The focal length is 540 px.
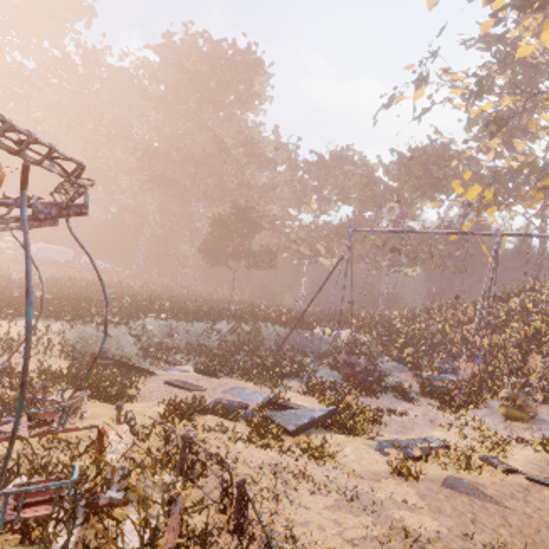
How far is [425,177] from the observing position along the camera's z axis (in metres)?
55.6

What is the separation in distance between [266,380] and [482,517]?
9.86 m

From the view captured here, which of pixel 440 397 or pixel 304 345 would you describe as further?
pixel 304 345

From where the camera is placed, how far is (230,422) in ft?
40.7

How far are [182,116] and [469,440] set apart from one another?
178 feet

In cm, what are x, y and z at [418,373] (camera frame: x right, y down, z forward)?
(645, 453, 2371)

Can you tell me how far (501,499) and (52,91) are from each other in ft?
231

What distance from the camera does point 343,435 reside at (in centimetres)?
1297

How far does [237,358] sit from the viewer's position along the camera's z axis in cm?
2166

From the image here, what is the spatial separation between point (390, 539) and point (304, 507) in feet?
4.66

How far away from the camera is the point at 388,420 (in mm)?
15145

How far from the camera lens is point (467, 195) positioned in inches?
1315

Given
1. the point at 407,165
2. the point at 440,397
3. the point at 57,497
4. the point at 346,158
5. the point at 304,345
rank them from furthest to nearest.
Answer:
the point at 346,158
the point at 407,165
the point at 304,345
the point at 440,397
the point at 57,497

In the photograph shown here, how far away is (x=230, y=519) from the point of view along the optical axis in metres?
6.88

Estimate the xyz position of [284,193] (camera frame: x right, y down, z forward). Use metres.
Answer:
(1.15, -9.13, 66.57)

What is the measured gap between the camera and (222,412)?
12.7 m

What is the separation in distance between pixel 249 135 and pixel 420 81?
40.9 m

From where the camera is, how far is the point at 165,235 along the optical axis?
222 feet

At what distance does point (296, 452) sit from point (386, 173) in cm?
5128

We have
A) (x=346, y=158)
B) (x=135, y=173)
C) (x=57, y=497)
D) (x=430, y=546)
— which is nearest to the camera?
(x=57, y=497)

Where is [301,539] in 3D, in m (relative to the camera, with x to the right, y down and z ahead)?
(0.35, 3.42, 6.47)

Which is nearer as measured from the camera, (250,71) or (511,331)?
(511,331)

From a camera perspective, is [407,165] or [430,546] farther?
[407,165]
